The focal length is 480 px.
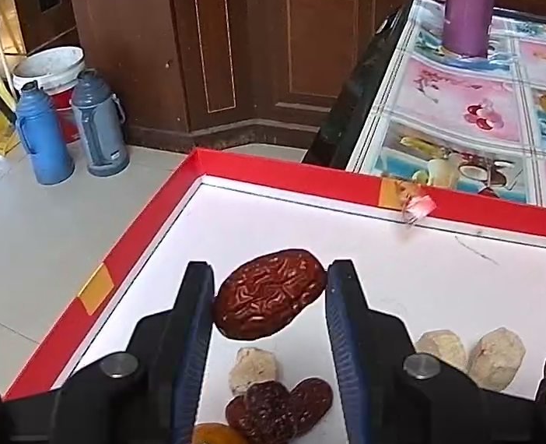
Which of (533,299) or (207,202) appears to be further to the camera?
(207,202)

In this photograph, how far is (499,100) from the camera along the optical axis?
44.3 centimetres

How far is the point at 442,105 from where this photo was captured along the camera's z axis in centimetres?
43.2

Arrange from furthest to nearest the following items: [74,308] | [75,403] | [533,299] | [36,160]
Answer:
[36,160] → [533,299] → [74,308] → [75,403]

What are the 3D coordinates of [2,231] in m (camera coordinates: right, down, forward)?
(-0.881, 0.056, 1.392)

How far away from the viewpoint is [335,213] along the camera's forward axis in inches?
11.95

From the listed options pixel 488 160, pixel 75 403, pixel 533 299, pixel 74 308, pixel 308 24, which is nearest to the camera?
pixel 75 403

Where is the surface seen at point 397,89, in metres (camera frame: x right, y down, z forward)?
(0.121, -0.125, 0.436)

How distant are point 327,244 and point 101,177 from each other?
146.4 cm

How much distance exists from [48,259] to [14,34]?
1.029m

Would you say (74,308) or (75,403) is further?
(74,308)

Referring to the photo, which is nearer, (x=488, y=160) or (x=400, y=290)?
(x=400, y=290)

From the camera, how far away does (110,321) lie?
243 mm

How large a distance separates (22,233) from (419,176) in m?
1.380

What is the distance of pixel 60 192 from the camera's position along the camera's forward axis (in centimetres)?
153.7

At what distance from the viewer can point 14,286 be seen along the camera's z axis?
1.224 meters

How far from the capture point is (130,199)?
4.975ft

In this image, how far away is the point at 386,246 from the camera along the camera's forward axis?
282mm

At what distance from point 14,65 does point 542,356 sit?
2038mm

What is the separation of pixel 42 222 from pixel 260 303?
1.505 meters

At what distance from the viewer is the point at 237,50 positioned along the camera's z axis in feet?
4.929

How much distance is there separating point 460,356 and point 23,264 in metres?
1.366

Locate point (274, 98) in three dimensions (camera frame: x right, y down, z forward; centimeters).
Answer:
(0.4, -42.4, 161.3)
